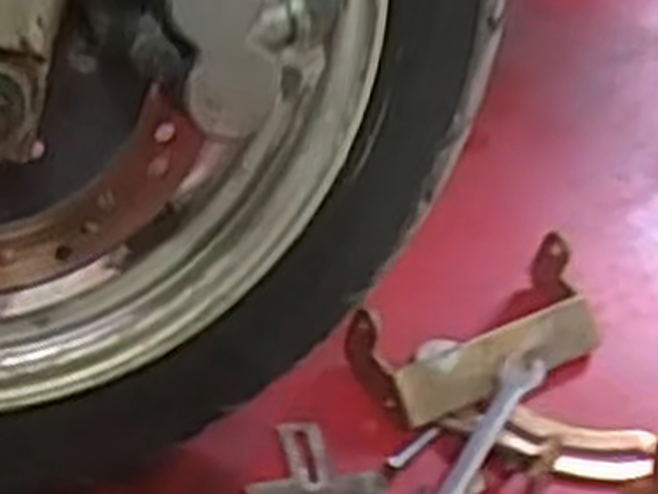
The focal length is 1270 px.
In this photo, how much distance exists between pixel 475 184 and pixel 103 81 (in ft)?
1.25

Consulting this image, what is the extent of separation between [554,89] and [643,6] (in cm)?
13.5

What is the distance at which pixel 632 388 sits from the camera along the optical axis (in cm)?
71.9

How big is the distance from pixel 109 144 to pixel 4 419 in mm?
140

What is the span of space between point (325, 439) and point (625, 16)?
1.470 ft

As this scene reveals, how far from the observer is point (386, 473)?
64.0 cm

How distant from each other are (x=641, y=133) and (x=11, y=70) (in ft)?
1.82

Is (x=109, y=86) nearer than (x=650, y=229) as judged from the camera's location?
Yes

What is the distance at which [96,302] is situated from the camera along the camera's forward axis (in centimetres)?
55.4

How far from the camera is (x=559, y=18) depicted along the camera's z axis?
932mm

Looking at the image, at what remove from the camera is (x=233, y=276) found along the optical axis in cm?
54.5

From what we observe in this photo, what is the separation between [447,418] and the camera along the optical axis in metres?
0.67

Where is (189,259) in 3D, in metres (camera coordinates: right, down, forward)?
(-0.060, 0.005, 0.550)

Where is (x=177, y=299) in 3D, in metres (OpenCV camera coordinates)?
(-0.066, 0.022, 0.547)

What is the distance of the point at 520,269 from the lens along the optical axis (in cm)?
76.7

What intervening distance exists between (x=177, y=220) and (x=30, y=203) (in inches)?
3.77

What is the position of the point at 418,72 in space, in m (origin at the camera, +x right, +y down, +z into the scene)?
(0.035, -0.070, 0.532)

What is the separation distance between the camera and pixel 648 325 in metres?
0.75

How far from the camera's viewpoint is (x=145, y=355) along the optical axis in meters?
0.55
